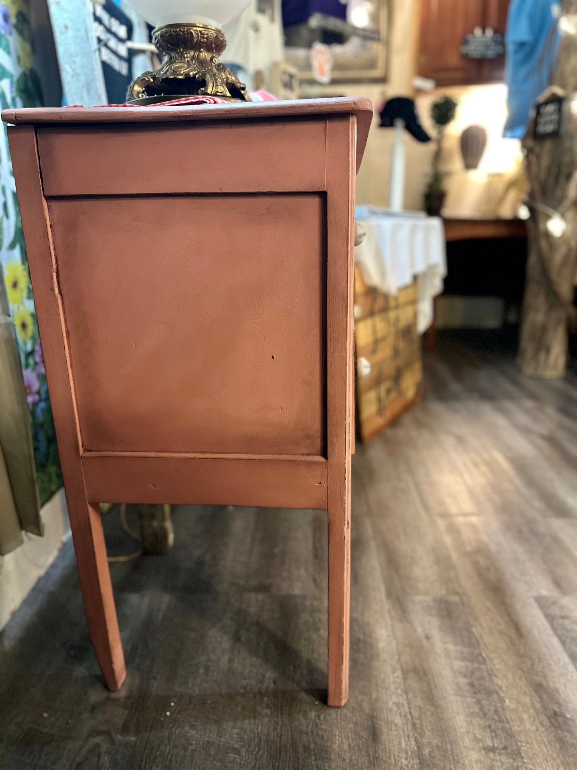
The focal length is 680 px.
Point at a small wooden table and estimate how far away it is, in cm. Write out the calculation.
Pixel: (196, 316)
Edge pixels: (178, 108), (330, 704)
Span in pixels = √((330 - 178)² + (704 - 108)²) = 615 px
True span ≈ 74.7 cm
Depth = focal length · true span / span in pixels = 680 · 74.7 / 615 = 82.6 cm
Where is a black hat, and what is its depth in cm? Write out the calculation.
Pixel: (405, 115)
Edge pixels: (386, 102), (430, 138)
Span in pixels = √((430 - 386)² + (138 - 102)²) = 57 px
True span ≈ 18.4 cm
Depth = focal length · true span / span in pixels = 680 · 18.4 / 57 = 219.5 cm
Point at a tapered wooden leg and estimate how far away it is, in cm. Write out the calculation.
Pixel: (338, 594)
Edge pixels: (338, 705), (347, 467)
Span in pixels = √((347 - 338)² + (705 - 467)²) = 238 px
True span ≈ 32.2 cm
Depth = focal length · true span / span in pixels = 680 · 32.2 / 238 = 92.0 cm
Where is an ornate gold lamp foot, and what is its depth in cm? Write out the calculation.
Pixel: (188, 68)
Edge pixels: (131, 83), (219, 62)
Span in pixels = √((219 - 131)² + (83 - 62)²) = 90 px
True span ≈ 11.9 cm
Depth = focal length · true span / span in pixels = 680 · 11.9 / 90 = 89.9 cm
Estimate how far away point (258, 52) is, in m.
2.140
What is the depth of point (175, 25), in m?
0.887
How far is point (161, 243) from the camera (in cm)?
81.1
